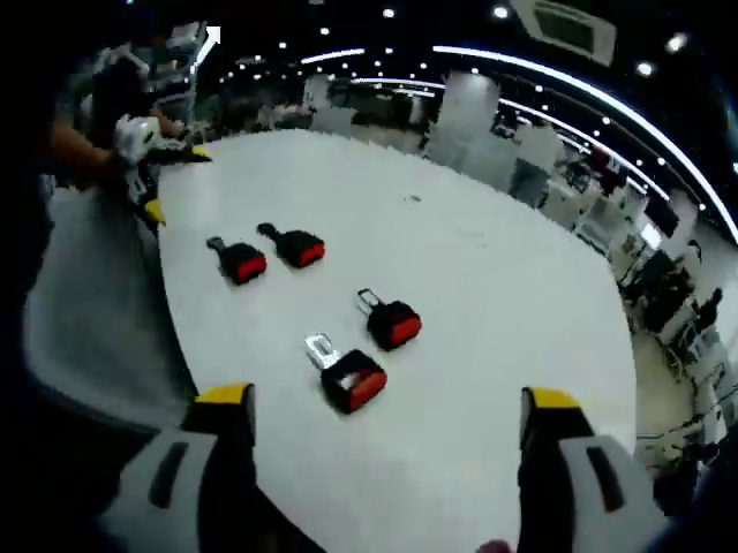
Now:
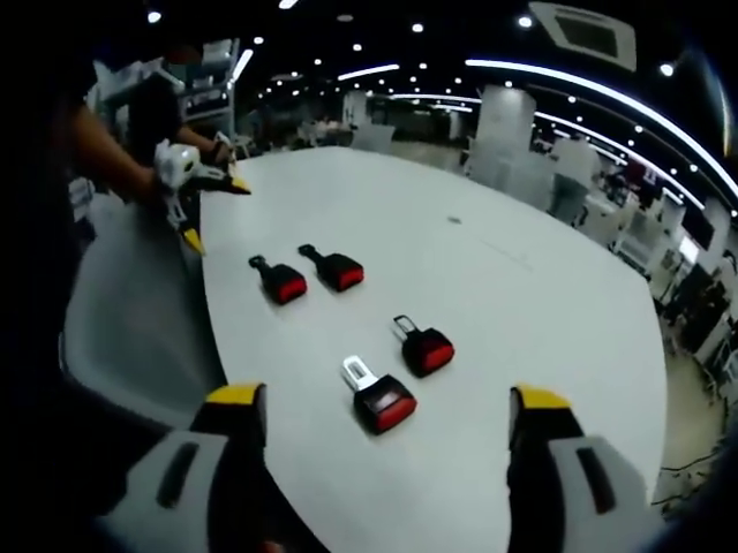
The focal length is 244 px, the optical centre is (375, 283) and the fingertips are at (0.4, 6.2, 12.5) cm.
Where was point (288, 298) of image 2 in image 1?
[247, 278]
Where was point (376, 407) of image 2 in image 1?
[347, 385]
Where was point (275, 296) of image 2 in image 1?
[233, 276]
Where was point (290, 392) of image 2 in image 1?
[253, 373]
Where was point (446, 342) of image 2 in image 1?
[413, 315]
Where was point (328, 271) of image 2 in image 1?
[287, 248]
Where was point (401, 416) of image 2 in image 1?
[372, 392]
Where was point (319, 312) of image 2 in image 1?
[280, 290]
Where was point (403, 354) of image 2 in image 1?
[368, 328]
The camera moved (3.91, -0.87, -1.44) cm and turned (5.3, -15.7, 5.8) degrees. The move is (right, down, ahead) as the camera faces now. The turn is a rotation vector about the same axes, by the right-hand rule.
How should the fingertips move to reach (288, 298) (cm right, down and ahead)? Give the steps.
Same point in image 1: (247, 278)
Lens distortion: too large to triangulate
Depth ~ 33.0 cm
Right of the camera ~ -12.3 cm
Down from the camera ~ 2.2 cm
Offset = (right, down, depth) - fingertips = (-12.3, 2.2, 33.0) - (0.4, 6.2, 12.5) = (-12.7, -4.0, 20.5) cm
If I closed now, would that point be between the fingertips? no
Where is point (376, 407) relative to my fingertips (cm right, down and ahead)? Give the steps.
Same point in image 1: (347, 385)
Lens distortion: small
With the camera's turn undone = (347, 385) rotated by (-5.3, 15.7, -5.8) degrees = (427, 413)
Shift in x = 427 - 376 = 51 px
Pixels from centre = 427 - 375 = 52 px
Depth = (focal length * move right - pixels from centre * move ahead) / shift = (244 * 3.91 - 52 * (-1.44)) / 51 = (954.04 - (-74.88)) / 51 = 1028.92 / 51 = 20.2 cm
Right of the camera ~ 0.1 cm
Down from the camera ~ 11.3 cm
Offset = (right, down, depth) - fingertips = (0.1, 11.3, 20.2) - (0.4, 6.2, 12.5) = (-0.3, 5.1, 7.7) cm
If I closed now, would that point be between the fingertips? no
